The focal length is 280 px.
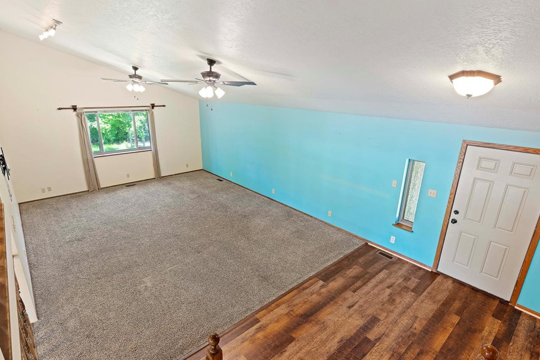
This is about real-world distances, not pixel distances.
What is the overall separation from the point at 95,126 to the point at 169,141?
75.4 inches

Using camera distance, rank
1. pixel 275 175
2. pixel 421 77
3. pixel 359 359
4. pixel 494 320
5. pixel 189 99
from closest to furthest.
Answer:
pixel 421 77
pixel 359 359
pixel 494 320
pixel 275 175
pixel 189 99

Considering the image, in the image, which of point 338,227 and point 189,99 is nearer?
point 338,227

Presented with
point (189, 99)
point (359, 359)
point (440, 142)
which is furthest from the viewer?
point (189, 99)

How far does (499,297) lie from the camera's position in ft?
12.2

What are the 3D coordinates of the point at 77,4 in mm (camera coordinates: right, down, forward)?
(-1781, -1621, 2558)

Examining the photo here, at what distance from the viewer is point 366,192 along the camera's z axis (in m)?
5.00

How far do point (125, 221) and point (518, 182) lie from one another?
645 centimetres

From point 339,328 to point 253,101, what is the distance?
15.6 ft

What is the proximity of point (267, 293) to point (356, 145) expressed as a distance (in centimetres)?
296

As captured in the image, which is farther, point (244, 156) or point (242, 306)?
point (244, 156)

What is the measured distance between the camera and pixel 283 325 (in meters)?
3.19

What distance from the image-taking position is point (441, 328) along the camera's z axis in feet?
10.5

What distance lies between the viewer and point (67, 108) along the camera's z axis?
6400 millimetres

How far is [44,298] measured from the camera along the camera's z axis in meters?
3.49

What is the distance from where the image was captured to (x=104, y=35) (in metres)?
3.52

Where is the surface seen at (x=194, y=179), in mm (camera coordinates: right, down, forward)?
(-2271, -13, 8300)

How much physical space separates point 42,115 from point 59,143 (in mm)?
678

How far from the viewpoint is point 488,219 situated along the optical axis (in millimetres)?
3717

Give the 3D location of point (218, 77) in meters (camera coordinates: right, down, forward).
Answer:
(-0.63, -1.24, 3.37)

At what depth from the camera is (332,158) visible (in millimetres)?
5406

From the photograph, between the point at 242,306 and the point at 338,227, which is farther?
the point at 338,227

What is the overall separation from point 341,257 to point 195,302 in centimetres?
244
